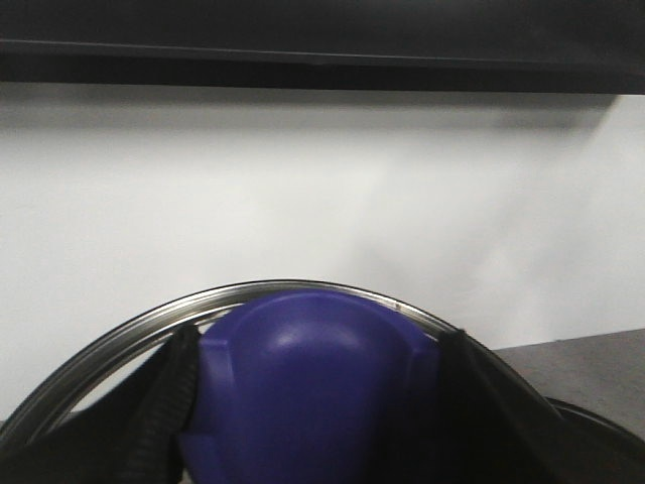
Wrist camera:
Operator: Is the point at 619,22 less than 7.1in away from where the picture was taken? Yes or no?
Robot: No
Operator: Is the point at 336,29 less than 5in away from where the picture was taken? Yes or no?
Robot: No
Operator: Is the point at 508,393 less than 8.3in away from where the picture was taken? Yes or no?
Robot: Yes
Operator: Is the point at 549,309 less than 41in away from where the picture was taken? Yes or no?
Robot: Yes
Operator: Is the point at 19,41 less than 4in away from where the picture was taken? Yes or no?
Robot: No
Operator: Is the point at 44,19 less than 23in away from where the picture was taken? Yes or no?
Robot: Yes
